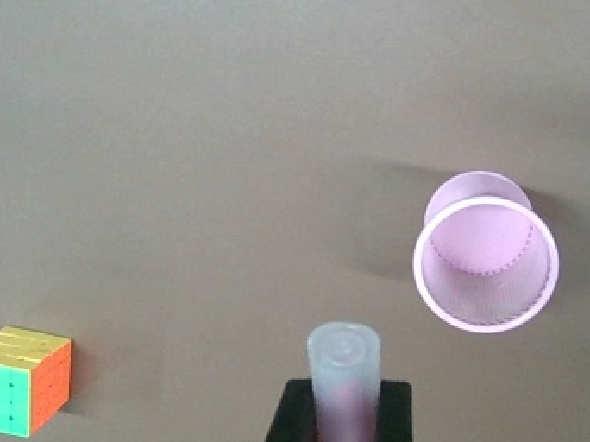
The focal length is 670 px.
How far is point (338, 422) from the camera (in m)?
0.157
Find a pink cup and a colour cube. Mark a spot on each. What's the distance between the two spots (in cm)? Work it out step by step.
Pink cup: at (487, 252), depth ≈ 51.1 cm
Colour cube: at (12, 382), depth ≈ 51.0 cm
Gap in the image plane ≈ 37.8 cm
Depth gap = 51.1 − 51.0 = 0.1 cm
Distance = √(gap in the image plane² + depth gap²) = √(37.8² + 0.1²) = 37.8 cm
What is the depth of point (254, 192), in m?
0.521
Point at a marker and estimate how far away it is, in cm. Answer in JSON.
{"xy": [345, 394], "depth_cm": 15.4}
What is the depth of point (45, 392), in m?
0.535
